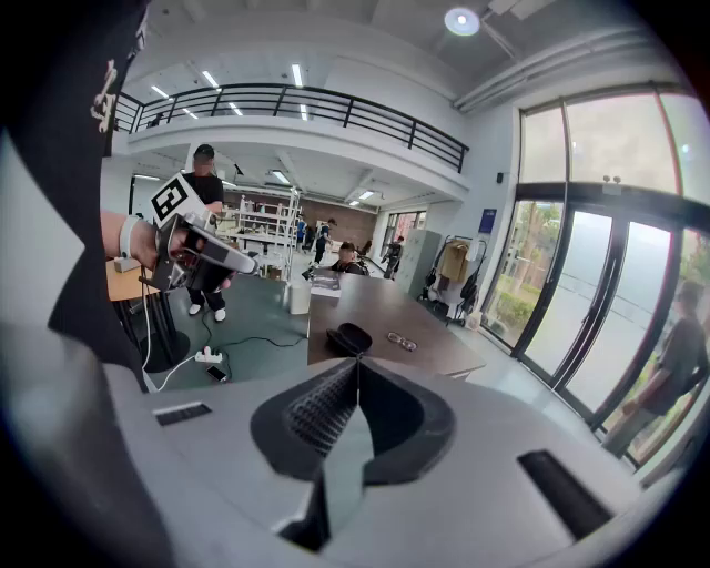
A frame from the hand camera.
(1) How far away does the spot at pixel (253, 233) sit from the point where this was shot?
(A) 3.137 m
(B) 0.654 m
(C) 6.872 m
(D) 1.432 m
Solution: A
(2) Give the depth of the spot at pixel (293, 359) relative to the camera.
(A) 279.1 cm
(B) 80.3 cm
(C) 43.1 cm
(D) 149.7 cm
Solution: D
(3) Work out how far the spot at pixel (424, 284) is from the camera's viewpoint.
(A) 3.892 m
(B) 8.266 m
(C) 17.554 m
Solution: A
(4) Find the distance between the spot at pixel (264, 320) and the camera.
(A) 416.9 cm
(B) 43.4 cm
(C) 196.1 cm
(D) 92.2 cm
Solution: C
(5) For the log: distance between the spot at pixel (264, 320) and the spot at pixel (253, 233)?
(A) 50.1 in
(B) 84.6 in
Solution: B
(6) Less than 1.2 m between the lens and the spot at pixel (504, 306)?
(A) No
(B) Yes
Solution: A
